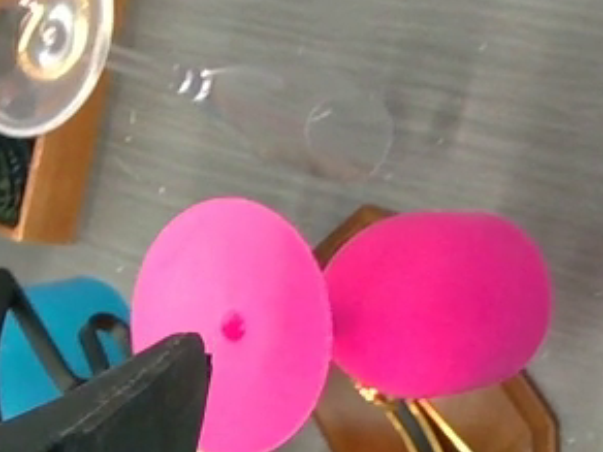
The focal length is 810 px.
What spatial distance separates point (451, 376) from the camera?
0.308 m

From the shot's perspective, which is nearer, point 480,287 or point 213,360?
point 213,360

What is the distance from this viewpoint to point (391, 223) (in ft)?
1.068

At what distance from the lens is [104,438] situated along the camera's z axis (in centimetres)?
10.4

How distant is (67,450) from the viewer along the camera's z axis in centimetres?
9.4

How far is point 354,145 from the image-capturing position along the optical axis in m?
0.541

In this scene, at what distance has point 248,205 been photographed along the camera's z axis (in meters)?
0.240

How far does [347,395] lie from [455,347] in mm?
223

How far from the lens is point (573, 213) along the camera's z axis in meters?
0.455

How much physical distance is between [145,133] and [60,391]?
1.158ft

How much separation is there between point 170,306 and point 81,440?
16.0 cm

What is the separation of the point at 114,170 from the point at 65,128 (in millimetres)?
47

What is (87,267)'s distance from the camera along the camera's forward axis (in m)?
0.679

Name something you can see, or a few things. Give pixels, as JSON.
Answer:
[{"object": "pink glass", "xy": [438, 304]}]

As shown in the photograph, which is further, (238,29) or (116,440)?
(238,29)

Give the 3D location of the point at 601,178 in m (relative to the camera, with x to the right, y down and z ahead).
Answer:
(0.172, -0.027, 0.447)

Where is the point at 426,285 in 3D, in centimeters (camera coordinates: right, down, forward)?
(4.7, 2.2, 29.6)

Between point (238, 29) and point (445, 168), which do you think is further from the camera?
point (238, 29)
